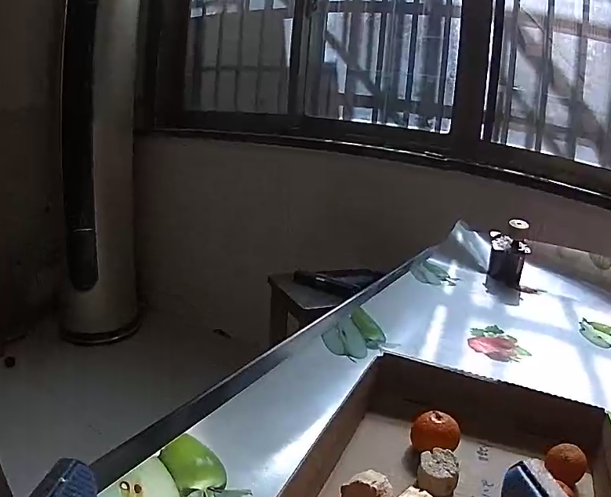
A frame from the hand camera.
Is the surface at (407, 117) or the surface at (248, 431) the nearer one? the surface at (248, 431)
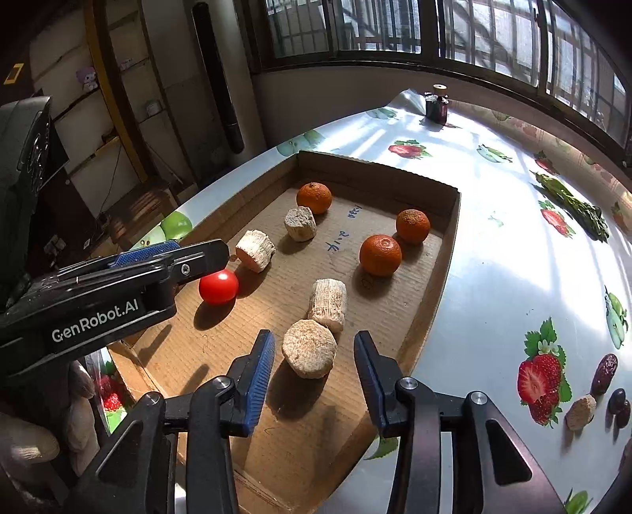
Is the surface at (407, 281) or the surface at (135, 165) the nearer one? the surface at (407, 281)
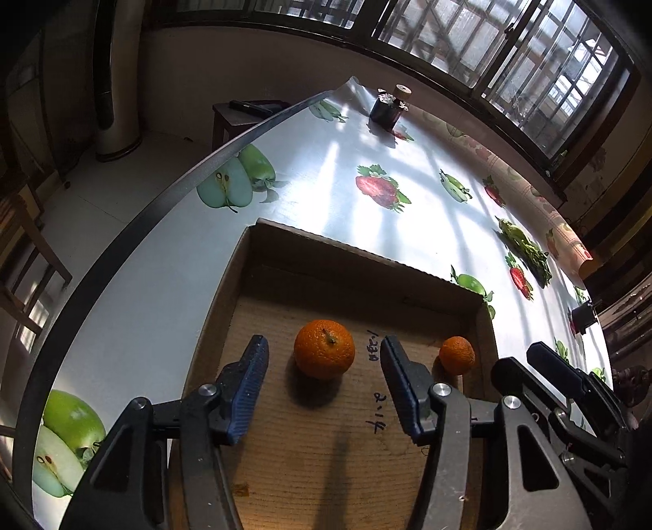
Is the surface at (462, 166) or the surface at (514, 142) the nearer one? the surface at (462, 166)
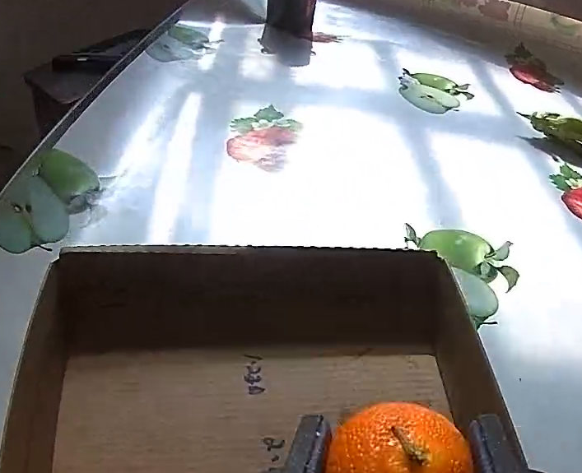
Is the surface at (151, 295) or the surface at (188, 134) the nearer one? the surface at (151, 295)
